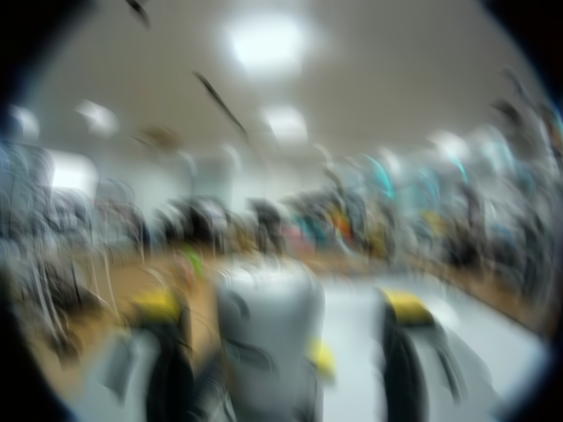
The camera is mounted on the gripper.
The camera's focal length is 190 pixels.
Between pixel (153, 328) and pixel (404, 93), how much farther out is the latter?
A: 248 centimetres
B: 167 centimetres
B
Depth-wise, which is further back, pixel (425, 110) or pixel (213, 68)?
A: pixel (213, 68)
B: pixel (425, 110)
B
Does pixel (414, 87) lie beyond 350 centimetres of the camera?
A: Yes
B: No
B
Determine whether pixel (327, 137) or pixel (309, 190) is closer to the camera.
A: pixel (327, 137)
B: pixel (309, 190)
A
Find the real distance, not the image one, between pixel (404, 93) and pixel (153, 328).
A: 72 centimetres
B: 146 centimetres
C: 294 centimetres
C
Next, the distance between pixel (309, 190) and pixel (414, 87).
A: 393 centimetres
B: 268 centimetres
A
